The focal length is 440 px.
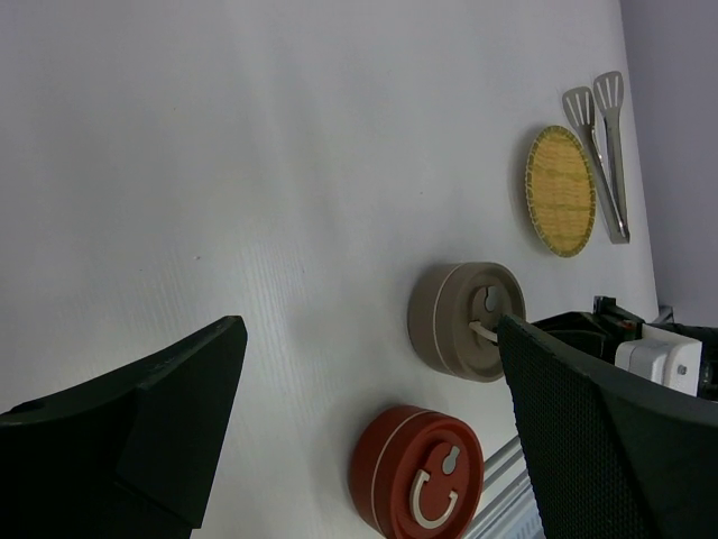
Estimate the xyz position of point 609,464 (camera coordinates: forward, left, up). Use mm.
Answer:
(79, -45, -35)

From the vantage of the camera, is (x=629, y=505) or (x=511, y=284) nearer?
(x=629, y=505)

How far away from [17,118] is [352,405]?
12.46 inches

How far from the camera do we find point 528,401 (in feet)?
0.395

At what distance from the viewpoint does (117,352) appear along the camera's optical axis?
280 millimetres

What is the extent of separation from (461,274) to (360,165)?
139mm

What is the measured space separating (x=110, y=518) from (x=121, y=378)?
0.086ft

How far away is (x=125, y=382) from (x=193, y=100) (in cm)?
27.7

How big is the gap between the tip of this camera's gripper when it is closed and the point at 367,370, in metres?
0.264

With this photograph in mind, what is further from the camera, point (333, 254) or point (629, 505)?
point (333, 254)

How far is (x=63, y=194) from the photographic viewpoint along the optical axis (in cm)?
26.4

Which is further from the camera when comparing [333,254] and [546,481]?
[333,254]

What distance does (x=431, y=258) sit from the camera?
0.459 meters

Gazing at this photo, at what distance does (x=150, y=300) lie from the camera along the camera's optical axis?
293 millimetres

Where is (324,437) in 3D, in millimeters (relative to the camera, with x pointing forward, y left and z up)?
(374, 34, -143)

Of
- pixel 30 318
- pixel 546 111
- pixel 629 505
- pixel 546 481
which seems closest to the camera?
pixel 629 505

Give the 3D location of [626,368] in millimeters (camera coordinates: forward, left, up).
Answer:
(267, -161, -61)

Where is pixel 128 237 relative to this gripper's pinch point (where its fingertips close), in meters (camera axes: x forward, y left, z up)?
(0.137, 0.156, 0.041)

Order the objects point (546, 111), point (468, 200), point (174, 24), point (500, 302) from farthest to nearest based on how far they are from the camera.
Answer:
point (546, 111)
point (468, 200)
point (500, 302)
point (174, 24)

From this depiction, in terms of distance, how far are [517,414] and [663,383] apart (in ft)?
0.589

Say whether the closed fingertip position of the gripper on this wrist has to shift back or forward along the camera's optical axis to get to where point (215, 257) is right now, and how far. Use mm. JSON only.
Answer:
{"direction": "forward", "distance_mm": 172}

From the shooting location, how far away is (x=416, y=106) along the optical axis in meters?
0.451

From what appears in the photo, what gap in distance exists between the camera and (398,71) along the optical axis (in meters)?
0.437

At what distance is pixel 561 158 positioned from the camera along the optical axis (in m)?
0.606

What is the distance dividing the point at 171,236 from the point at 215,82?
0.395 ft

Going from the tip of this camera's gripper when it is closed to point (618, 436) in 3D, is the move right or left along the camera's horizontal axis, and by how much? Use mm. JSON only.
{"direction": "right", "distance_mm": 44}

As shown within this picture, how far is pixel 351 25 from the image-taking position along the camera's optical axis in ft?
1.320
